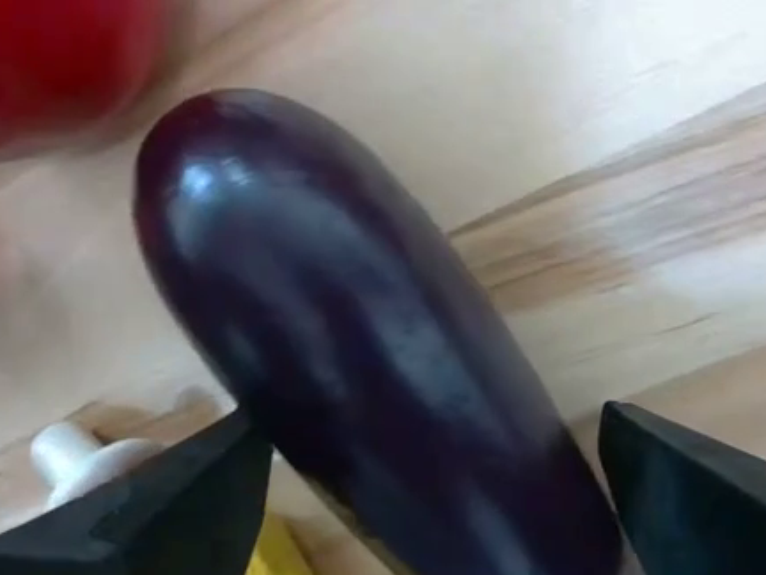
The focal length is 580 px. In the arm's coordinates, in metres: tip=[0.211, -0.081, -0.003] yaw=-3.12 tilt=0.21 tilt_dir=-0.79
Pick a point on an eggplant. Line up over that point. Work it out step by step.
Eggplant: pixel (323, 295)
Spot straight below the gripper: (439, 425)
Gap right in the image ≈ -0.015 m
Gap up in the image ≈ 0.028 m
Image right, in the arm's axes = (cos(yaw), sin(yaw)) = (cos(-3.12), sin(-3.12)) = (-1.000, -0.022)
Image up, in the arm's axes = (-sin(yaw), cos(yaw)) = (0.022, -1.000)
Move = gap right * image right + gap up * image up = -0.015 * (-1.000, -0.022) + 0.028 * (0.022, -1.000) = (0.016, -0.028) m
Goal = tip + move = (0.211, -0.081) + (0.016, -0.028) = (0.227, -0.109) m
Length of the move = sqrt(0.016^2 + (-0.028)^2) = 0.032 m
Lined up to begin with (within 0.02 m)? 0.032 >= 0.02, so no
